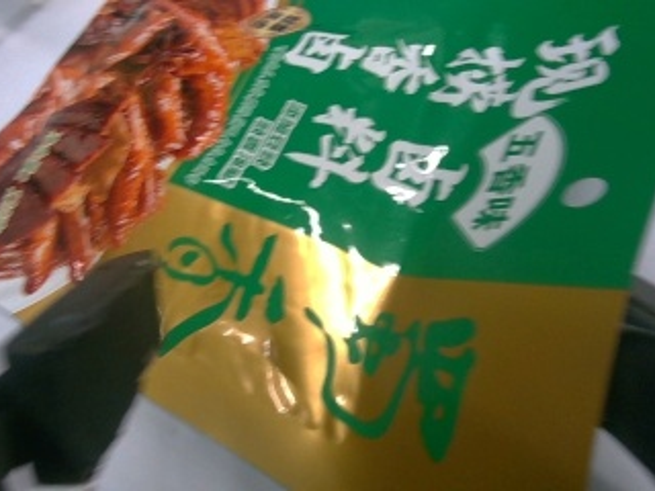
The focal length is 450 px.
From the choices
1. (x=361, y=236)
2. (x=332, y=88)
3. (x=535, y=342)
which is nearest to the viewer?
(x=535, y=342)

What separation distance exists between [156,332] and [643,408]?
83mm

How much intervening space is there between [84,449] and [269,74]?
12.8cm

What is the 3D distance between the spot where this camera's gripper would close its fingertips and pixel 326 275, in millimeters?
10

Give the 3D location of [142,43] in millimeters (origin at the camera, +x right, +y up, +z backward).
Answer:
(-75, 82, -177)

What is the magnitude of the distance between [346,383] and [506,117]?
8.9 centimetres

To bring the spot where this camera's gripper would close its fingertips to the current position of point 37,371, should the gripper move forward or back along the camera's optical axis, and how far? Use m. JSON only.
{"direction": "back", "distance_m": 0.056}

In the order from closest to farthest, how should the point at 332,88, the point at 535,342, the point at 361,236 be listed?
the point at 535,342 < the point at 361,236 < the point at 332,88

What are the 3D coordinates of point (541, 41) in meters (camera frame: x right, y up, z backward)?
(0.067, 0.064, -0.141)

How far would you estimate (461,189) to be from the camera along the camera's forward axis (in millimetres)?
124

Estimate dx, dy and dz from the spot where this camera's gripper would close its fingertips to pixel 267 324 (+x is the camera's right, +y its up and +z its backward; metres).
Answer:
(-0.021, -0.015, -0.006)

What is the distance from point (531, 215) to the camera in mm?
116

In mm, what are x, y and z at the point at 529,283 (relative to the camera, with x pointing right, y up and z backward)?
(48, -9, -108)

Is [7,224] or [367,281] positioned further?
[7,224]

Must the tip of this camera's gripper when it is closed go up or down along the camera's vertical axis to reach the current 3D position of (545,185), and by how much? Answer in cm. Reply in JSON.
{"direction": "up", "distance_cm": 2.2}

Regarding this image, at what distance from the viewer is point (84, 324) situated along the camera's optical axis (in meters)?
0.065

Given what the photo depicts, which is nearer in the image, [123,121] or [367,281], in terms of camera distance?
[367,281]

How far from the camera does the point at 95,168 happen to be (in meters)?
0.150

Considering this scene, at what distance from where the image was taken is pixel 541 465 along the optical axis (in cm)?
9.3

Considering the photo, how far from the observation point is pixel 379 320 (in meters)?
0.114

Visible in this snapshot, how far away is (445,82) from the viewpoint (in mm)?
141

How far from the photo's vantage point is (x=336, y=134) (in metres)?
0.138

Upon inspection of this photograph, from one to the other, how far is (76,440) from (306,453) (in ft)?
0.188

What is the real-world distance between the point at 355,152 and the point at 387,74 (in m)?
0.032

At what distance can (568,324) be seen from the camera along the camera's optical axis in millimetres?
102

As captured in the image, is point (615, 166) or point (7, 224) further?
point (7, 224)
